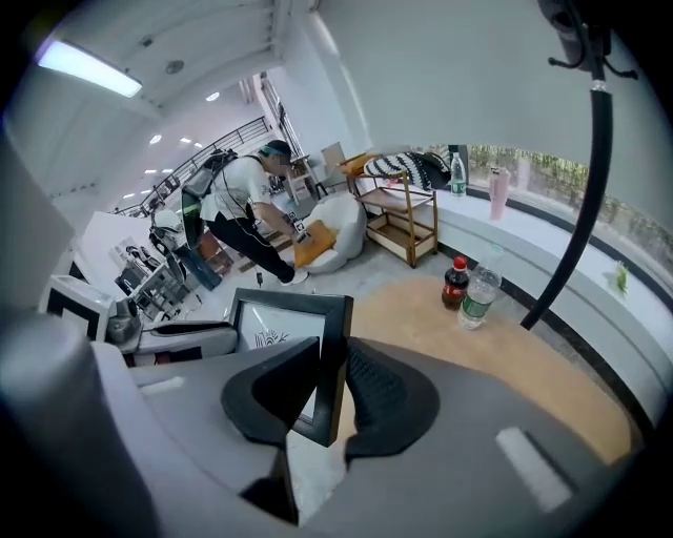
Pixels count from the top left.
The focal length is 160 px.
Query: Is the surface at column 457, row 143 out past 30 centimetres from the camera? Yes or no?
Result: Yes.
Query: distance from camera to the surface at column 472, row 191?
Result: 86.5 centimetres.
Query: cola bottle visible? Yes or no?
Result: Yes.
